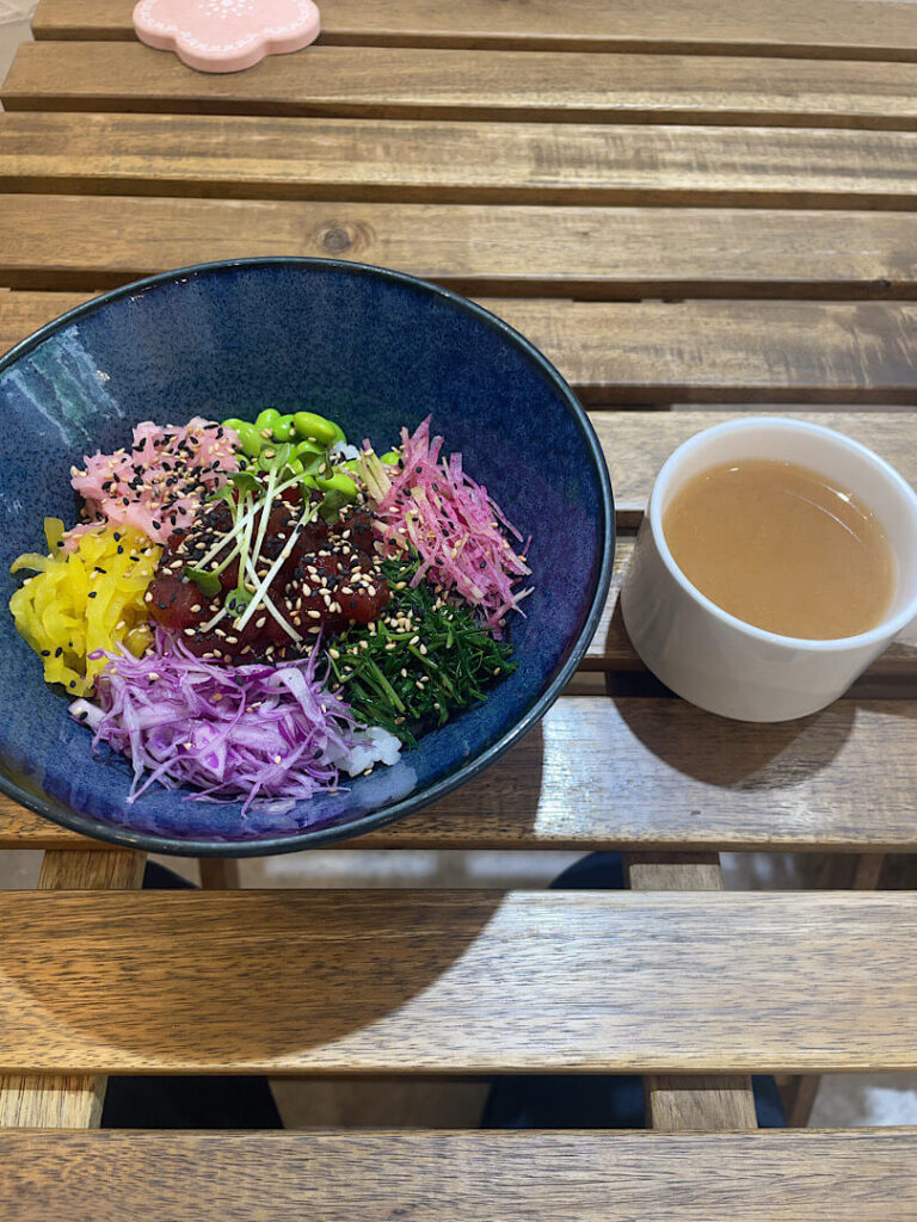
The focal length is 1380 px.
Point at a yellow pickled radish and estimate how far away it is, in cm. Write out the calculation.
Pixel: (85, 600)
Edge pixels: (47, 682), (119, 525)
Span in the image = √((119 - 47)² + (682 - 525)²) = 173 px
True span ≈ 5.4 cm
Depth = focal length · true span / span in the image = 1380 · 5.4 / 173 = 43.1 cm
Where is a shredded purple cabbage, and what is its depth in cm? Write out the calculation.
Pixel: (221, 726)
Edge pixels: (78, 702), (349, 748)
Span in the image = √((349 - 78)² + (748 - 702)²) = 275 px
True span ≈ 8.2 cm
Depth = focal length · true span / span in the image = 1380 · 8.2 / 275 = 41.1 cm
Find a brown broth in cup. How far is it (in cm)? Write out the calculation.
Pixel: (782, 549)
Edge pixels: (672, 500), (890, 598)
Span in the image = √((890 - 672)² + (598 - 500)²) = 239 px
True span ≈ 7.7 cm
Depth = focal length · true span / span in the image = 1380 · 7.7 / 239 = 44.5 cm
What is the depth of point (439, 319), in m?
0.463
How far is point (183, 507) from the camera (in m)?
0.450
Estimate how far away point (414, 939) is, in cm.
41.0
